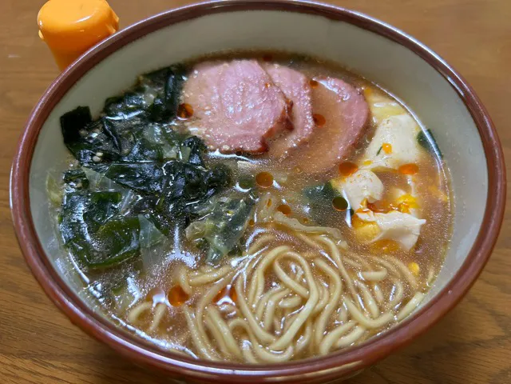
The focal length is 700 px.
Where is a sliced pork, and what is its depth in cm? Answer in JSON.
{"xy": [236, 106], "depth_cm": 31.6}
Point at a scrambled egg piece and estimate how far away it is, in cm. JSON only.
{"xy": [395, 141], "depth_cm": 29.9}
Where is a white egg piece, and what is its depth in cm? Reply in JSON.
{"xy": [395, 226], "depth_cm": 27.3}
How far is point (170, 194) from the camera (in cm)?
28.2
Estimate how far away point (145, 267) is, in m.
0.27
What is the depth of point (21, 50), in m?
0.36
